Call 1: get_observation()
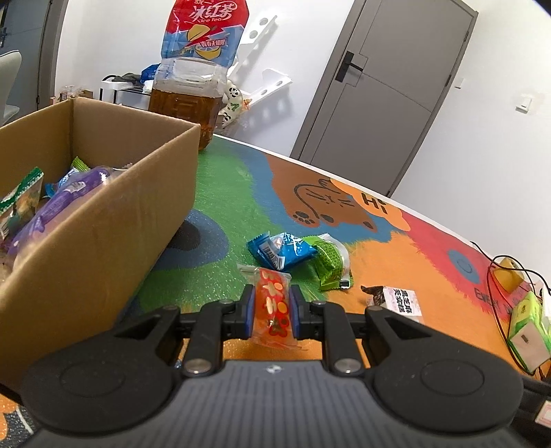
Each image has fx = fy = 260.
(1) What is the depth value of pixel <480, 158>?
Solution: 96.6 cm.
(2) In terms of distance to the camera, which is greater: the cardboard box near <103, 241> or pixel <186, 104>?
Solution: Pixel <186, 104>.
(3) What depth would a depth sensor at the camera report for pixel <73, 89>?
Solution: 152.1 cm.
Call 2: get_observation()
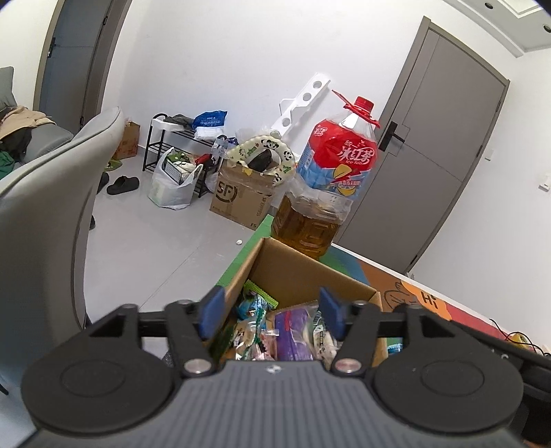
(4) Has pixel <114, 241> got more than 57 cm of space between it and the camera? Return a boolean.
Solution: True
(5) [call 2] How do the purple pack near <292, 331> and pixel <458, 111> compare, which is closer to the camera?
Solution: The purple pack near <292, 331>.
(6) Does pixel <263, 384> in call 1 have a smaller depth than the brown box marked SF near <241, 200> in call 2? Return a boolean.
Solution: True
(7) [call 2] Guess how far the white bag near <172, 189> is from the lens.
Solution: 159.7 cm.
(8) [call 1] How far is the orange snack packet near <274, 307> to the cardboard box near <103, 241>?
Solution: 9.4 cm.
